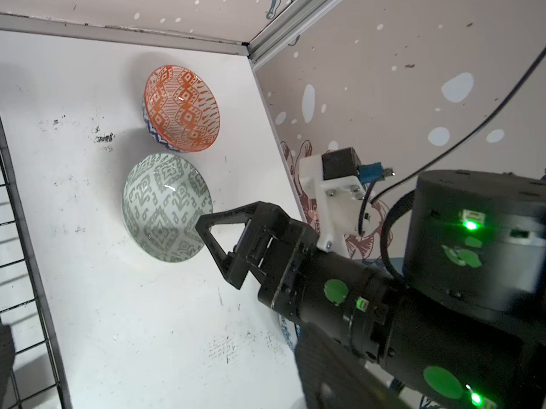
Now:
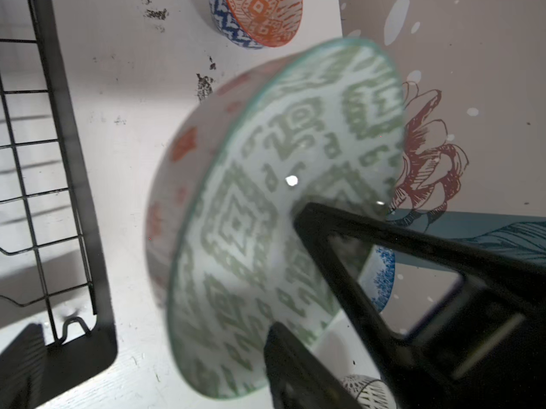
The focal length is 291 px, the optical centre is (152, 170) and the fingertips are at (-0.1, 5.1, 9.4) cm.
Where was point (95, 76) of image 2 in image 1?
[56, 197]
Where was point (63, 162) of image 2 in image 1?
[29, 276]
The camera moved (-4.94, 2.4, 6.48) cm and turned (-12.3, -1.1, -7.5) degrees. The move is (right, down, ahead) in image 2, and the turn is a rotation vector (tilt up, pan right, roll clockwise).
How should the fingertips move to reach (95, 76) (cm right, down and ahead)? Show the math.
In image 1: (56, 197)
Lens distortion: small, but non-square pixels can throw off triangulation
Depth by eye ≈ 26.4 cm
Right of the camera ≈ -5.2 cm
Down from the camera ≈ -8.0 cm
From the fingertips = (right, down, depth) - fingertips = (-5.2, -8.0, 26.4) - (-0.1, 5.1, 9.4) = (-5.1, -13.1, 17.0) cm
Between the fingers? no
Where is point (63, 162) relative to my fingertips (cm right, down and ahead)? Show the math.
In image 1: (29, 276)
Lens distortion: small, but non-square pixels can throw off triangulation
Depth by eye ≈ 24.0 cm
Right of the camera = (x - centre x) × depth / focal length = (63 - 152) × 24.0 / 291 = -7.3 cm
Down from the camera = (y - centre y) × depth / focal length = (162 - 170) × 24.0 / 291 = -0.7 cm
From the fingertips = (right, down, depth) - fingertips = (-7.3, -0.7, 24.0) - (-0.1, 5.1, 9.4) = (-7.2, -5.8, 14.6) cm
Between the fingers? no
